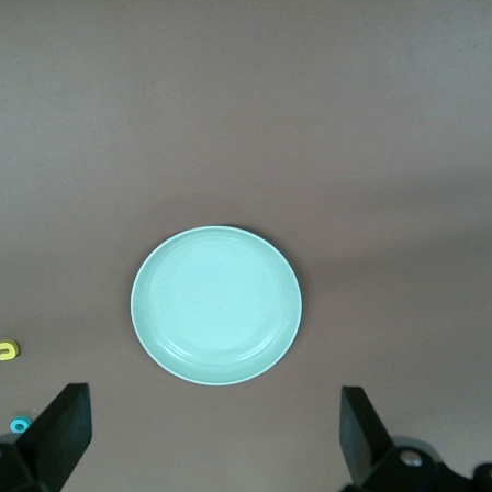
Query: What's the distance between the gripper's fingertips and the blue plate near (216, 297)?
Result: Approximately 34.9 centimeters.
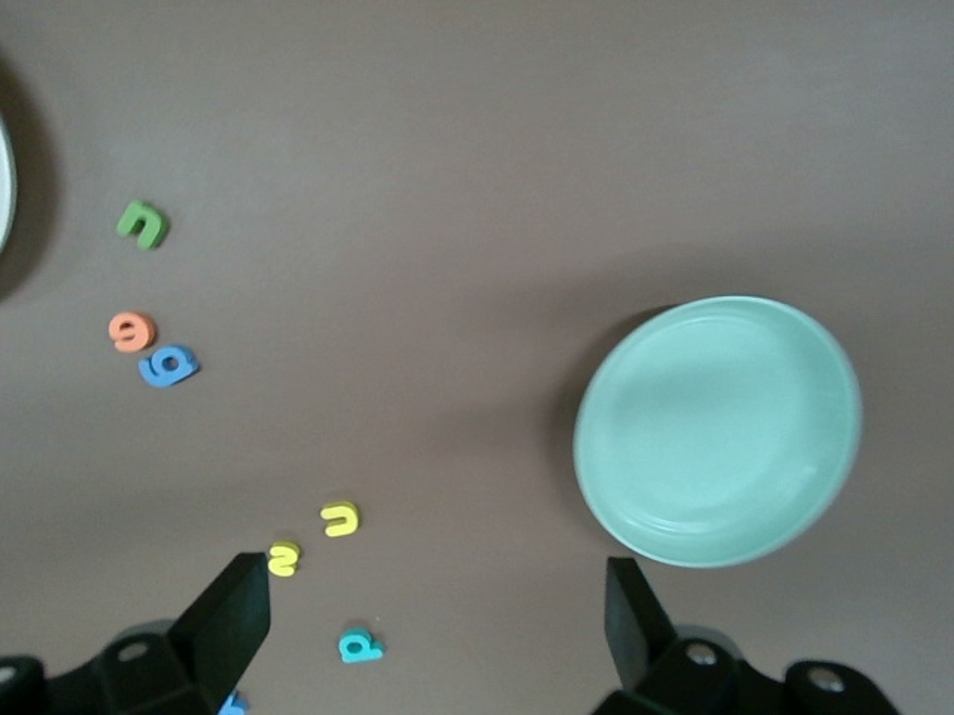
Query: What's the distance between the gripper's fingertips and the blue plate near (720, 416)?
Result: Approximately 31.0 centimeters.
